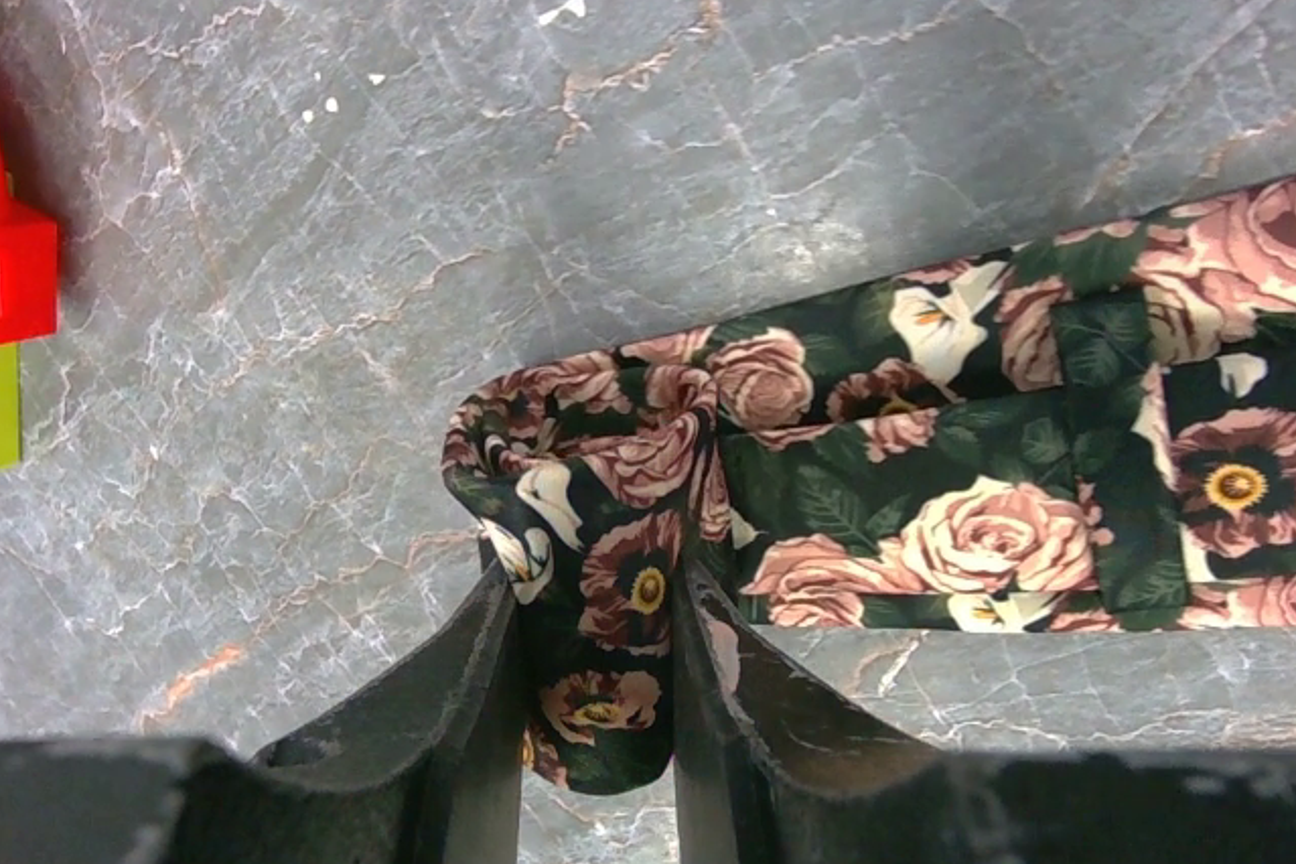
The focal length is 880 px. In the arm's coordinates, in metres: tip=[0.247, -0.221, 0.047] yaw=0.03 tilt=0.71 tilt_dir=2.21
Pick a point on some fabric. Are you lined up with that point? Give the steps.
Fabric: pixel (1100, 428)
Where the gripper would land, going straight down: (677, 511)
Offset right in the image ≈ 0.073 m
Offset up in the image ≈ 0.030 m
Image right, in the arm's axes = (cos(yaw), sin(yaw)) = (cos(0.03), sin(0.03)) = (1.000, 0.030)
Image up, in the arm's axes = (-sin(yaw), cos(yaw)) = (-0.030, 1.000)
Move = offset right × image right + offset up × image up = 0.073 × (1.000, 0.030) + 0.030 × (-0.030, 1.000) = (0.072, 0.032) m
Goal = tip + move = (0.247, -0.221) + (0.072, 0.032) = (0.319, -0.189) m
Distance to move = √(0.072² + 0.032²) = 0.079 m
Lined up (within 0.02 m)? 0.079 ≥ 0.02, so no
